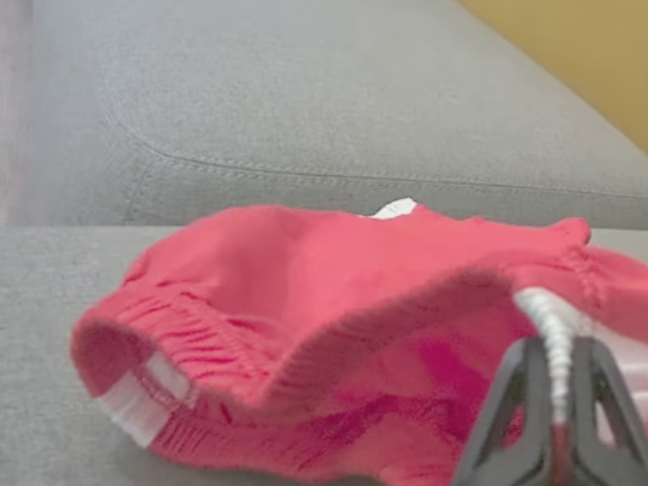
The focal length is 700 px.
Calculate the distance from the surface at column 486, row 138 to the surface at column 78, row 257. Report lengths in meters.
0.395 m.
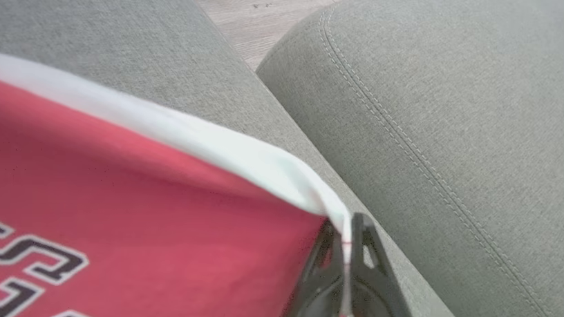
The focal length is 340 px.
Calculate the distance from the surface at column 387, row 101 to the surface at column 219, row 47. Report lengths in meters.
0.145 m.
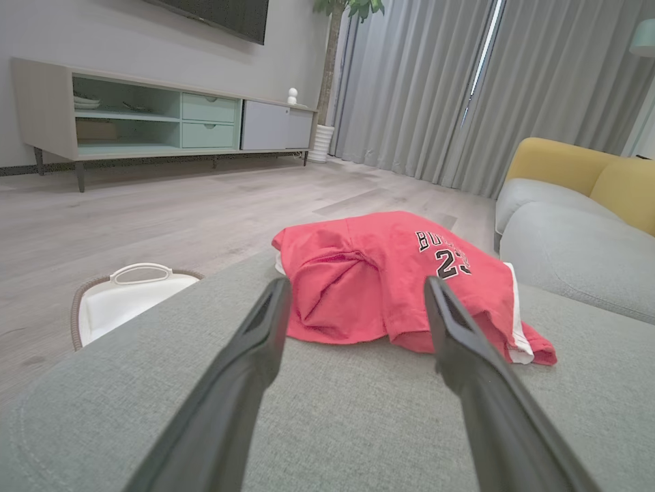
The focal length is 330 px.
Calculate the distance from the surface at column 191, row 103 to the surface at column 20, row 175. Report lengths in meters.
0.859 m.
